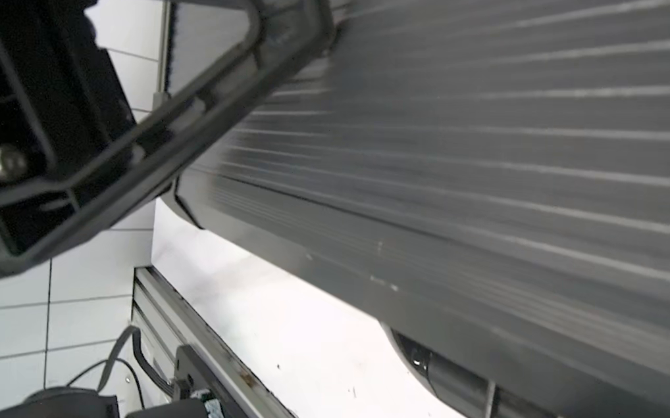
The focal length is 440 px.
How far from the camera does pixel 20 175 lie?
103mm

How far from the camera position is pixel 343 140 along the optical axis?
0.11 meters

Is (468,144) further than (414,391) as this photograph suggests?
No

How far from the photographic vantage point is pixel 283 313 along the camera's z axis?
0.33 m

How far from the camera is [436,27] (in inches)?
3.46

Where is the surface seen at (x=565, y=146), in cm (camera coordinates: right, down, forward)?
(3.7, -0.9, 6.6)

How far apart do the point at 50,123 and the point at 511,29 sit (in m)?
0.10

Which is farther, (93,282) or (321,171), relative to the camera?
(93,282)

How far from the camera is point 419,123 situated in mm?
91

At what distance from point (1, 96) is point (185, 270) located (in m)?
0.41

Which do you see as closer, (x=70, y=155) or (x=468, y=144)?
(x=468, y=144)

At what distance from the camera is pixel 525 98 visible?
71mm

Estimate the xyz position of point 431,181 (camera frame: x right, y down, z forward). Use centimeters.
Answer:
(2.0, -0.5, 8.8)

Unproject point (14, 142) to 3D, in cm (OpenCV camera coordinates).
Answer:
(-6.6, -1.3, 10.6)

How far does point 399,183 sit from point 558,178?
0.04 metres

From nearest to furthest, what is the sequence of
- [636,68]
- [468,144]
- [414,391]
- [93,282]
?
[636,68], [468,144], [414,391], [93,282]

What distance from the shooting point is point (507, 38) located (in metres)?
0.07

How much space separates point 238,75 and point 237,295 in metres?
0.31

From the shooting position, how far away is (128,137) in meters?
0.10

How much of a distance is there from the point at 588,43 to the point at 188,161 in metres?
0.09

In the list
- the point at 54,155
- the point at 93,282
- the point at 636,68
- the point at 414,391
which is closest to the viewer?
the point at 636,68

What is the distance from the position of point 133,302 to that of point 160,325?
0.12 m

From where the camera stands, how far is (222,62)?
10.3 centimetres
